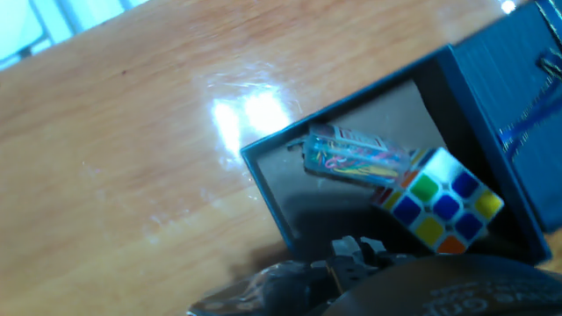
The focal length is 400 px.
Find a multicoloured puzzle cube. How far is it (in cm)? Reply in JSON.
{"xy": [442, 202], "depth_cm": 25.8}
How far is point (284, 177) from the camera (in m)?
0.313
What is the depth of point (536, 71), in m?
0.286
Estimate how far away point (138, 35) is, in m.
0.310
